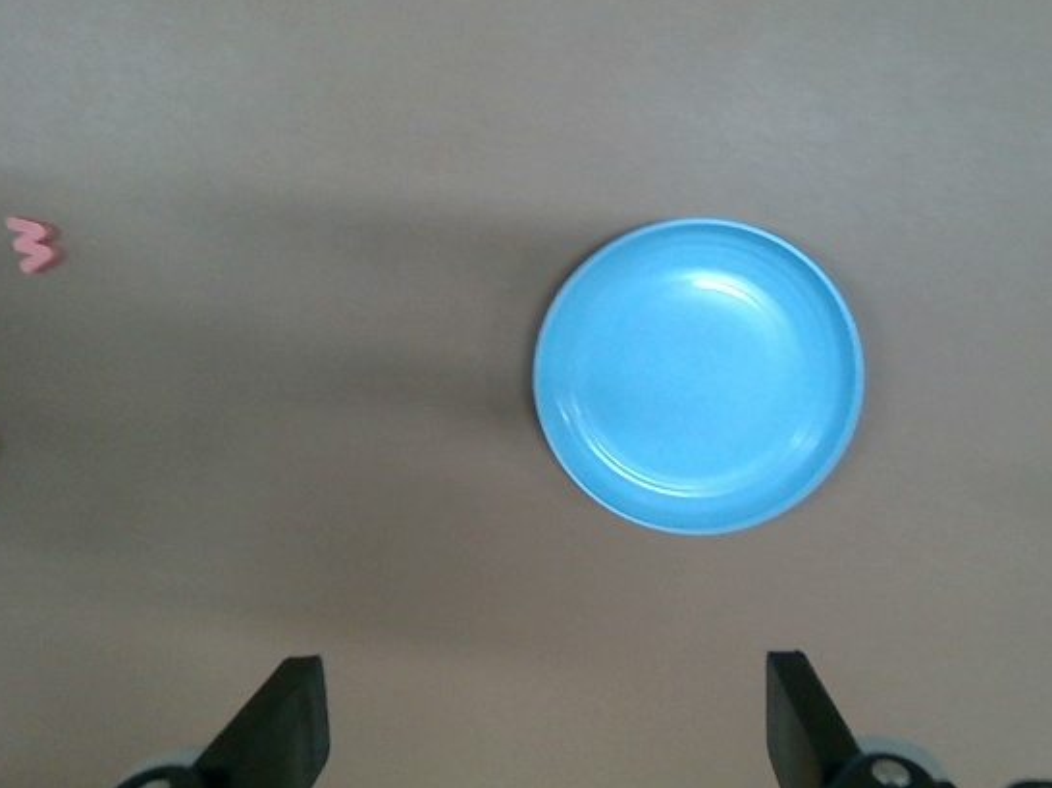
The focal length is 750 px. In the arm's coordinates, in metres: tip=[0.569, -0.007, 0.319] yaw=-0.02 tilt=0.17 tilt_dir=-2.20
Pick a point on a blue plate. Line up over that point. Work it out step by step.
Blue plate: pixel (698, 361)
Where the gripper would land: (624, 359)
Gap right in the image ≈ 0.046 m
Gap up in the image ≈ -0.001 m
Image right, in the arm's axes = (cos(yaw), sin(yaw)) = (cos(-0.02), sin(-0.02)) = (1.000, -0.020)
Image up, in the arm's axes = (-sin(yaw), cos(yaw)) = (0.020, 1.000)
Move = gap right · image right + gap up · image up = 0.046 · (1.000, -0.020) + (-0.001) · (0.020, 1.000) = (0.046, -0.002) m
Target = tip + move = (0.569, -0.007) + (0.046, -0.002) = (0.615, -0.009) m
Length of the move = √(0.046² + (-0.002)²) = 0.046 m
Already lined up (within 0.02 m)? 0.046 ≥ 0.02, so no
